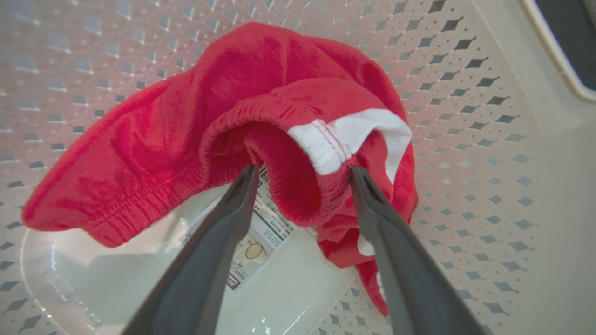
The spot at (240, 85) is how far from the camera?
About 13.1 cm.
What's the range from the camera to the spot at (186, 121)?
About 12.7 cm.
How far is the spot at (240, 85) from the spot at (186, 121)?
About 3.7 cm.
